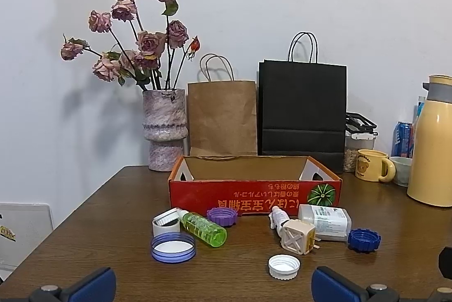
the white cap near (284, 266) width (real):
1.6 inches
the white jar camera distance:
18.7 inches
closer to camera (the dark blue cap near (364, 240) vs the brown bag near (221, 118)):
The dark blue cap
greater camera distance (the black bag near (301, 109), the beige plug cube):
The black bag
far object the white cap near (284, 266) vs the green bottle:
The green bottle
